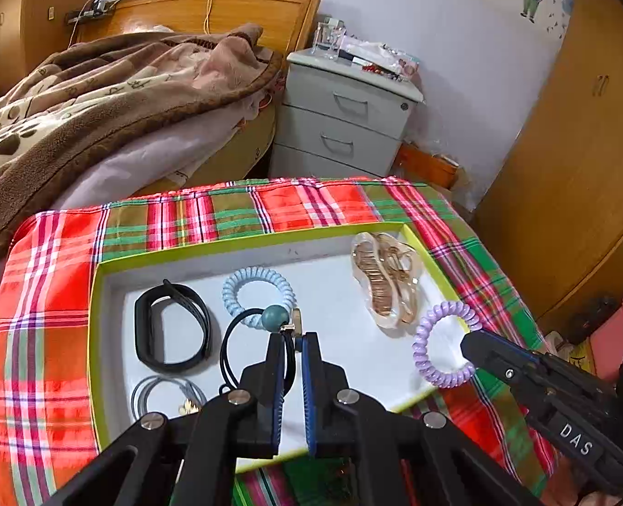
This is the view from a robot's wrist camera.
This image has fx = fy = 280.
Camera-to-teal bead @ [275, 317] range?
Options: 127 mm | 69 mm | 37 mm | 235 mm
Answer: 127 mm
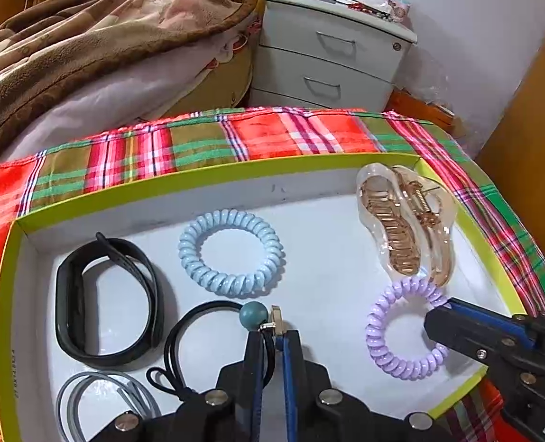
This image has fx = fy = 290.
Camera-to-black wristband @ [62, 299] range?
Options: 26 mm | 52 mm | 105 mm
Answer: 105 mm
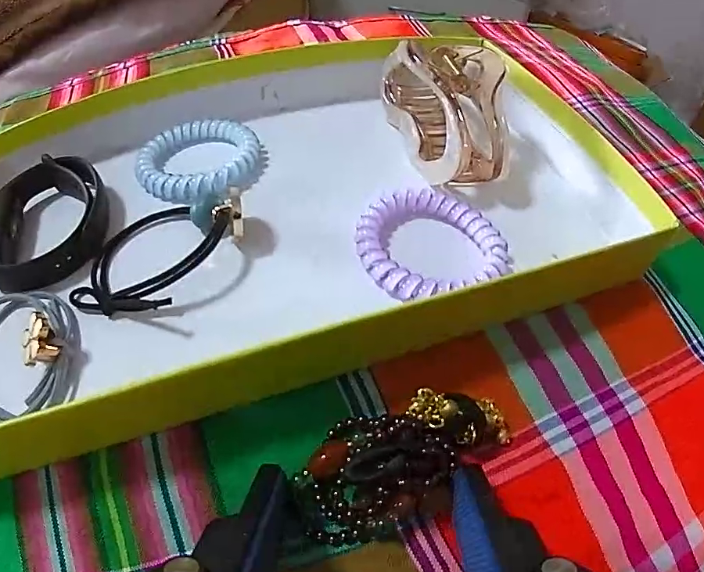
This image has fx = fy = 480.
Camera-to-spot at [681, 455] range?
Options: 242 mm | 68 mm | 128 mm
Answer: 128 mm
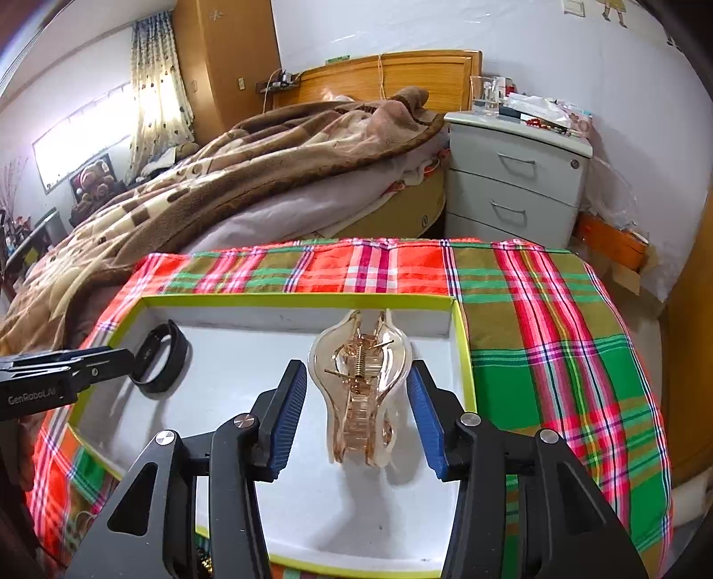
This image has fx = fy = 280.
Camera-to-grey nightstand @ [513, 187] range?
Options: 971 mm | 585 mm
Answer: 585 mm
